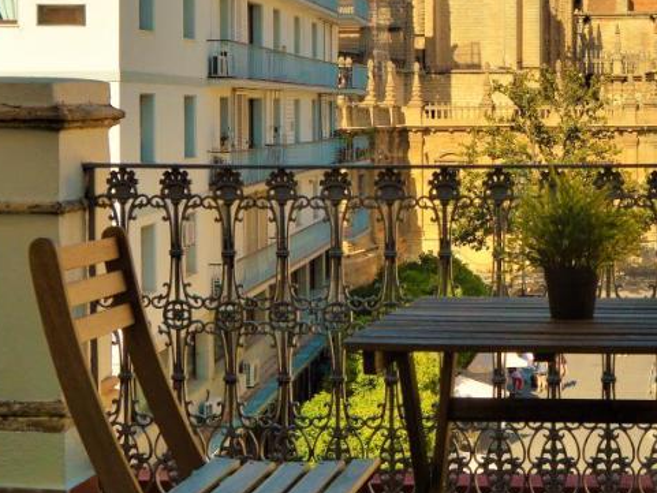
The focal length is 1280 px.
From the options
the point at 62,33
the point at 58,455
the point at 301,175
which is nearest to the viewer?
the point at 58,455

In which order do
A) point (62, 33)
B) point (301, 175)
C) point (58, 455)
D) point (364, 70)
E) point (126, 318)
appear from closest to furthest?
point (126, 318)
point (58, 455)
point (62, 33)
point (301, 175)
point (364, 70)

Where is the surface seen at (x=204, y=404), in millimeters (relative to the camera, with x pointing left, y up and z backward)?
(465, -603, -5126)

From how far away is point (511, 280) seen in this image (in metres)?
6.24

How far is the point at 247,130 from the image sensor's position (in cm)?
3098

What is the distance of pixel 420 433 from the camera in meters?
3.17

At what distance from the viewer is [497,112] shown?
53035mm

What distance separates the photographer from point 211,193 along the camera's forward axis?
4.64 metres

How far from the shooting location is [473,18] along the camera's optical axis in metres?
66.7

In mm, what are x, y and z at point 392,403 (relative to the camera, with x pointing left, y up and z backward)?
(-238, -565, -4702)

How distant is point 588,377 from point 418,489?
948 inches

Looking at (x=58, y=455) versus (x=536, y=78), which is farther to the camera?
(x=536, y=78)

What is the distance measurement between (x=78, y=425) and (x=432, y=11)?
64.9 m

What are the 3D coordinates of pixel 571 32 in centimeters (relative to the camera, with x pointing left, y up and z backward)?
(-1376, 1218, -7106)

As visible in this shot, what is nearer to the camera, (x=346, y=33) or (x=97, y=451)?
(x=97, y=451)

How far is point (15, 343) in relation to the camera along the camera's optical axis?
14.3 feet

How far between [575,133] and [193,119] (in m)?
15.0

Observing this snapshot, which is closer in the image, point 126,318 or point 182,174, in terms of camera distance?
point 126,318

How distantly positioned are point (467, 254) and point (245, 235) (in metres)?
18.6

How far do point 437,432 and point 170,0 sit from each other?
876 inches

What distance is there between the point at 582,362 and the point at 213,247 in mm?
9085

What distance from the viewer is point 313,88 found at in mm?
36532

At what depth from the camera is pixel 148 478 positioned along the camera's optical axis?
508cm
